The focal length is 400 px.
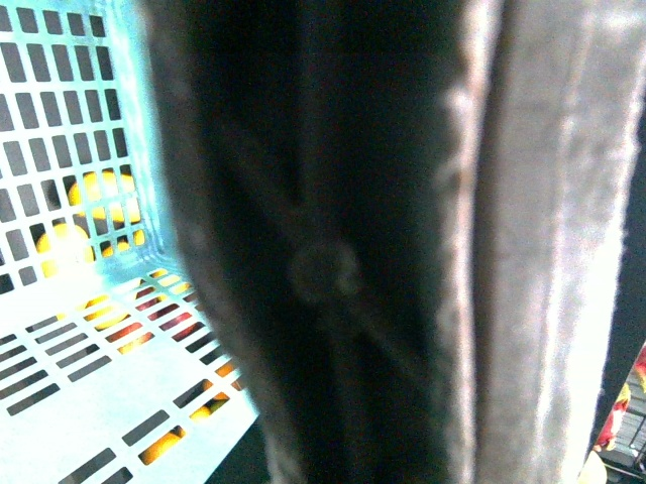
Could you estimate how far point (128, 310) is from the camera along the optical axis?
0.28m

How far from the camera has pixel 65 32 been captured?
256 millimetres

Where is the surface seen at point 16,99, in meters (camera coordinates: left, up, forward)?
(0.191, 0.093, 0.250)

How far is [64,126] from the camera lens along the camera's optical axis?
25.8cm

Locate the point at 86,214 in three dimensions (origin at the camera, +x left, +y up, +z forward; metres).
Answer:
(0.169, 0.024, 0.286)

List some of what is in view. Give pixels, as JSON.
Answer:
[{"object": "blurred dark bar", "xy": [333, 272]}]

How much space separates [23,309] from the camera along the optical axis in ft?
0.88

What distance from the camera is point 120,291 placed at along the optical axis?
0.30 m

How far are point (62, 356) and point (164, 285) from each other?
3.29 inches

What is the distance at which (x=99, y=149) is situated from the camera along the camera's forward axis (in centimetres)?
28.4

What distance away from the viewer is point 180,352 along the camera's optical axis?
246 mm

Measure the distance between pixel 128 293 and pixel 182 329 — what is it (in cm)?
6.5

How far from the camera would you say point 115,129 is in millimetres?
288

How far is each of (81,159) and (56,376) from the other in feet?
0.47
